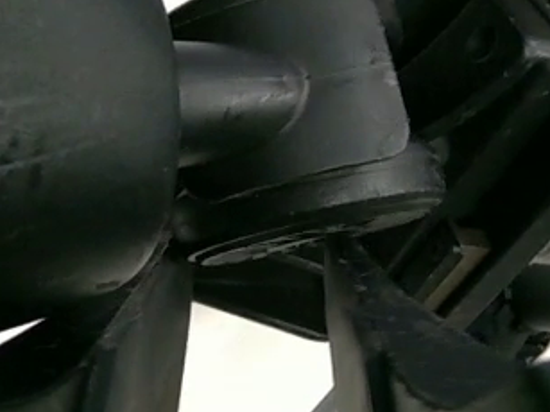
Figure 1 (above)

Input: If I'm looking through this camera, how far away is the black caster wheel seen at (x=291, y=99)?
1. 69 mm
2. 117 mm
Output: 2
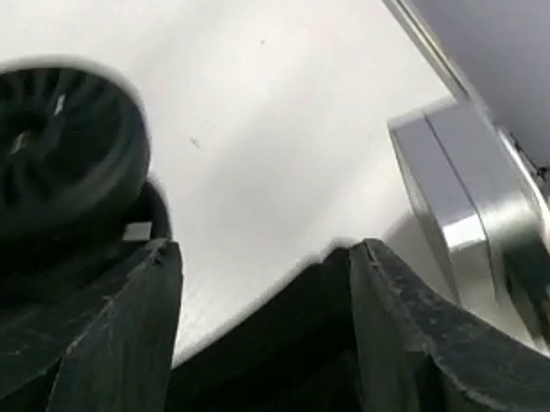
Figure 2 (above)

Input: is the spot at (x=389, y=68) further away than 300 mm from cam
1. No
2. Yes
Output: 2
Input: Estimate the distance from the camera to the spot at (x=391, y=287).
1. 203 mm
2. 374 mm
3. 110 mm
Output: 3
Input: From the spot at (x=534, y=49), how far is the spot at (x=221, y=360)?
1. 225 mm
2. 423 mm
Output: 2
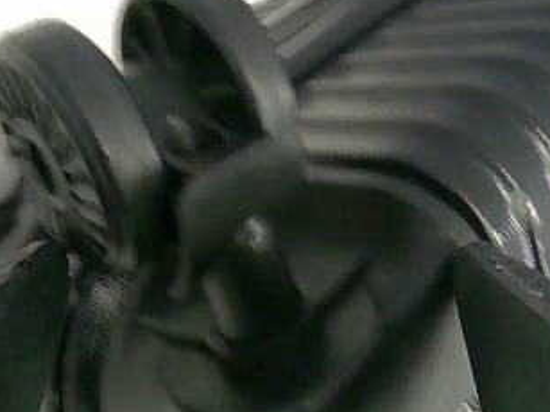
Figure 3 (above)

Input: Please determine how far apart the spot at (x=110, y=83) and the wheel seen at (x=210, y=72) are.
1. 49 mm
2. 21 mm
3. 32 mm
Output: 2
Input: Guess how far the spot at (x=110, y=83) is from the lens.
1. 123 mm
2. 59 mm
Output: 1
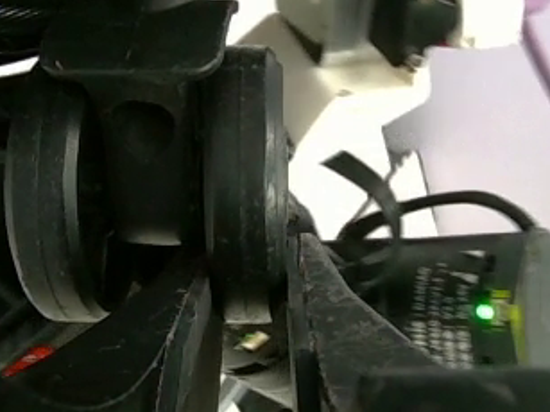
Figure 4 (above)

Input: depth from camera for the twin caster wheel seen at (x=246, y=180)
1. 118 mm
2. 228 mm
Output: 1
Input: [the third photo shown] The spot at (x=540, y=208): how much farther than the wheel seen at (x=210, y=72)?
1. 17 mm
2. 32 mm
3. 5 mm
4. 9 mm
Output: 2
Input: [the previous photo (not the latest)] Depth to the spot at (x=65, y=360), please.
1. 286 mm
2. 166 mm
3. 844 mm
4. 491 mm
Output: 2
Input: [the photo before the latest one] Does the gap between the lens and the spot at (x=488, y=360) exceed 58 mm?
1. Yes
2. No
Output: 1
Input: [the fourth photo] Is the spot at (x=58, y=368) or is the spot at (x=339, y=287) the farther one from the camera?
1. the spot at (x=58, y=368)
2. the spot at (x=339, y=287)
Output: 2
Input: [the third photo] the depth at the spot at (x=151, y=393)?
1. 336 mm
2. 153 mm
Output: 2
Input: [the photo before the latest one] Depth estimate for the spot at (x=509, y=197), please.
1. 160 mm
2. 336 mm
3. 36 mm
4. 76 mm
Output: 1
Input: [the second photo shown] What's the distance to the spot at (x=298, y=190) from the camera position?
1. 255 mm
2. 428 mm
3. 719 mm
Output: 2
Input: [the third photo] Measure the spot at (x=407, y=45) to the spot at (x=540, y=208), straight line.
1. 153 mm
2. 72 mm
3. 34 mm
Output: 2
